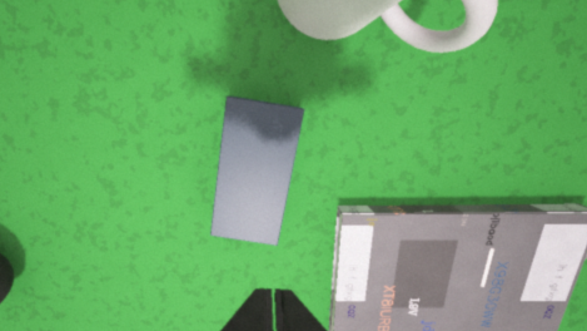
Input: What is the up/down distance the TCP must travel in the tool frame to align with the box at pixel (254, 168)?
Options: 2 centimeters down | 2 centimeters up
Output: 2 centimeters up
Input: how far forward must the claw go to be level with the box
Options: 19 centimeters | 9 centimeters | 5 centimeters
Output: 9 centimeters
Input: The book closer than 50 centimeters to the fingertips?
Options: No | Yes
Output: Yes
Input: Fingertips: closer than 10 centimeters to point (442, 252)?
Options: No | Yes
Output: No
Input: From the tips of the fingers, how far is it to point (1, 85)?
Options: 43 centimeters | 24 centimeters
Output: 24 centimeters
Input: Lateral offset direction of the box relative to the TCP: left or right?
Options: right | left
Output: left
